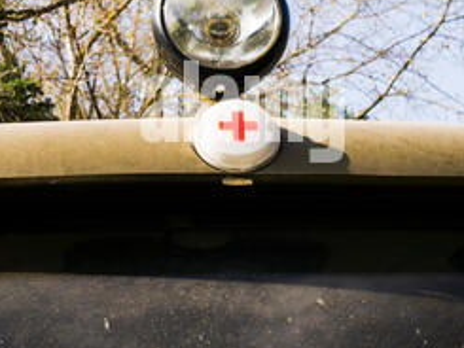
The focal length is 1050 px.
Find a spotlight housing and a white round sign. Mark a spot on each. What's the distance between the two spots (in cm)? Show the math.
Spotlight housing: at (222, 19), depth ≈ 128.6 cm
White round sign: at (235, 137), depth ≈ 114.2 cm
Difference in the image plane ≈ 14.5 cm
Depth difference = 128.6 - 114.2 = 14.4 cm
Total distance = √(difference in the image plane² + depth difference²) = √(14.5² + 14.4²) = 20.4 cm
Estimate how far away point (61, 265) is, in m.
1.24
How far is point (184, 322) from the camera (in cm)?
120.3
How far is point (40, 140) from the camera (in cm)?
117.0
